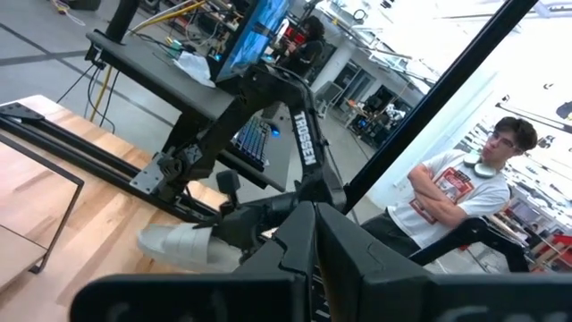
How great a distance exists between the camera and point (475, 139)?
3.677 metres

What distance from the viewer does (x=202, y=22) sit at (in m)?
3.536

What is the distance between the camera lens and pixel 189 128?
37.87 inches

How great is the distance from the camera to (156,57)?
3.352 ft

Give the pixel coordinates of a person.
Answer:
(456, 193)

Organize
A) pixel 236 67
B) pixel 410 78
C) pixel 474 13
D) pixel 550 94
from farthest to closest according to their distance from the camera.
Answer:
1. pixel 410 78
2. pixel 474 13
3. pixel 550 94
4. pixel 236 67

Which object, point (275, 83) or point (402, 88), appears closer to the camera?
point (275, 83)

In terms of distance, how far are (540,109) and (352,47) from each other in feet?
9.174

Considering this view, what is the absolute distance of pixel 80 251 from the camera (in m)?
0.490

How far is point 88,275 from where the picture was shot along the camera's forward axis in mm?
468

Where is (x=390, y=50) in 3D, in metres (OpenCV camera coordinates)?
(1.692, -1.887, 4.799)

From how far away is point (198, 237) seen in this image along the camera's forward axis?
20.02 inches

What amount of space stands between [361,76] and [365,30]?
74.0cm

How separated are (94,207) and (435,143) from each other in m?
4.011

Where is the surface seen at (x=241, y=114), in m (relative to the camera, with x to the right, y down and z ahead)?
(-0.092, -0.096, 0.570)

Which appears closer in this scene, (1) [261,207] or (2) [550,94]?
(1) [261,207]

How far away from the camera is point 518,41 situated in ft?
11.119

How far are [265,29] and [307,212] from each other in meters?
1.146
